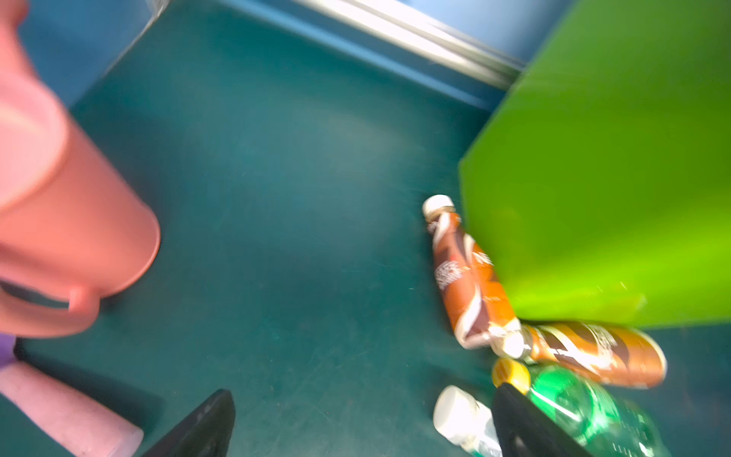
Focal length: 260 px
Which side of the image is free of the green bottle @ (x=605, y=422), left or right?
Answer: left
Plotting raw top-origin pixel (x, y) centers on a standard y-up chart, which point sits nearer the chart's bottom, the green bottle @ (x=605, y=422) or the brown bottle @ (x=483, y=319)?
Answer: the brown bottle
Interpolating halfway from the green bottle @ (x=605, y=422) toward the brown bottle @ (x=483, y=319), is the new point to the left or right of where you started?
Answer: left
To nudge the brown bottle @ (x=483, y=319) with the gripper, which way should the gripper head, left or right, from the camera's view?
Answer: right
